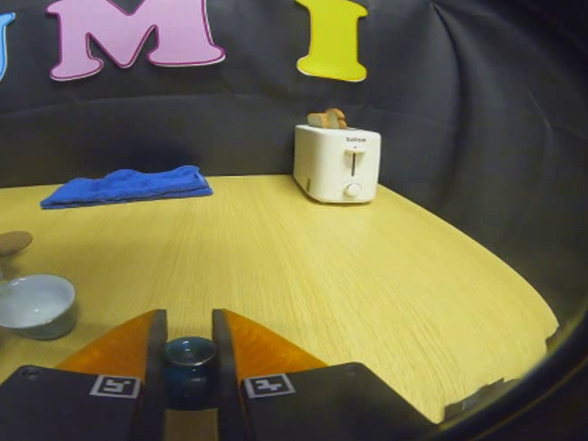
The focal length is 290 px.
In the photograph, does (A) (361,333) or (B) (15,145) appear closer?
(A) (361,333)

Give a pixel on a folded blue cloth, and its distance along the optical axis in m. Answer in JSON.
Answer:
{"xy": [128, 185], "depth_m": 0.521}

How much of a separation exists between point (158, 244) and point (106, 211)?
0.188 metres

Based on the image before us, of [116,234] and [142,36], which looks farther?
[142,36]

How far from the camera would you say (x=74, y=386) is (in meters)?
0.048

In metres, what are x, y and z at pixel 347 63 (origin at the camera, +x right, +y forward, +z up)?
(0.170, 0.600, 0.419)

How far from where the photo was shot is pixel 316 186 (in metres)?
0.550

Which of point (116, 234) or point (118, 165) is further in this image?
point (118, 165)

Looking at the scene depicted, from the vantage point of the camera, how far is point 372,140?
0.504m

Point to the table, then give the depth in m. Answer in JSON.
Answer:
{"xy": [328, 276], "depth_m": 0.328}

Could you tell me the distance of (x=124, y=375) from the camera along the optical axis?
67 millimetres

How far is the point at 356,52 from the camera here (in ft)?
1.933

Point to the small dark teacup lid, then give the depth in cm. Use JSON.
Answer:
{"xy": [189, 357], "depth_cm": 9.4}

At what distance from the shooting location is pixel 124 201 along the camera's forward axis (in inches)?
19.07

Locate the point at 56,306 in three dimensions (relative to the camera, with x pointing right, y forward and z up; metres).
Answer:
(-0.207, 0.181, -0.096)

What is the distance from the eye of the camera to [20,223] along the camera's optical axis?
1.090 feet

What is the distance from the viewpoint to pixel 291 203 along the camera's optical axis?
1.789ft

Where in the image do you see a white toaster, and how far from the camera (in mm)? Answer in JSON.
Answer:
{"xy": [337, 162], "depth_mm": 515}

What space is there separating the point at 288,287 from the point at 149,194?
0.369 m

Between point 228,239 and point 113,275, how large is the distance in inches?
6.59

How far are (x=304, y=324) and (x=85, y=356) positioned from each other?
20.2cm
